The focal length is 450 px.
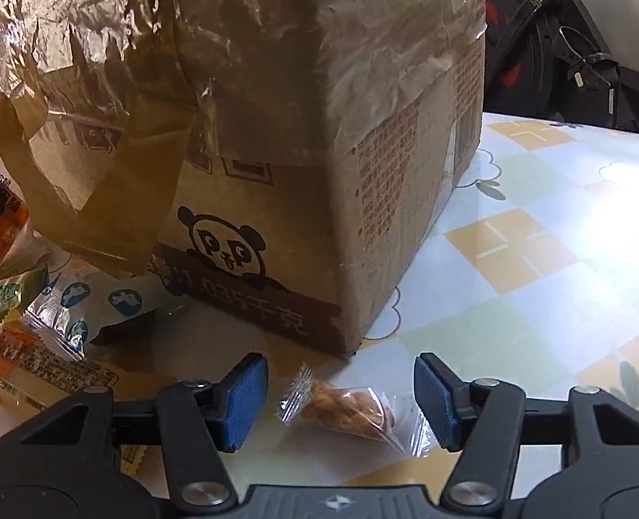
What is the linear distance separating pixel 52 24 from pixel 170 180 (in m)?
0.097

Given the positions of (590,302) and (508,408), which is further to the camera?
(590,302)

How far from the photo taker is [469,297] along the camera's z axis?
20.7 centimetres

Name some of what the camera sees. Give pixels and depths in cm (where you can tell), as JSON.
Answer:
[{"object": "clear-wrapped brown snack", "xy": [349, 407]}, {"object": "table", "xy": [586, 276], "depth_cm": 20.3}]

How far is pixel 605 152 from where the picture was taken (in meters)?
0.292

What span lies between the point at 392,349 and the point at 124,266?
4.52 inches

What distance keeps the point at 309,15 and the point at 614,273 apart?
0.647 feet

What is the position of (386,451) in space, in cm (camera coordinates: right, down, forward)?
(2.4, 7.1, 15.7)

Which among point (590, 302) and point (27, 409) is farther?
point (590, 302)

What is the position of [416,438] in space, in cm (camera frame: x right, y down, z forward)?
(3.6, 6.7, 16.0)

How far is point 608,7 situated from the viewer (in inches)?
34.78

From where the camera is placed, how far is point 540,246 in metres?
0.225

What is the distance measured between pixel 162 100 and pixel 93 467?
118mm

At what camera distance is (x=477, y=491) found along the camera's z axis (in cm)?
5.6

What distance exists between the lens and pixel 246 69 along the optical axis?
11.6 centimetres

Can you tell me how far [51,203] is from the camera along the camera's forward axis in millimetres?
139

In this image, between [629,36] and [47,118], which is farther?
[629,36]

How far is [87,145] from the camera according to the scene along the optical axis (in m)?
0.190
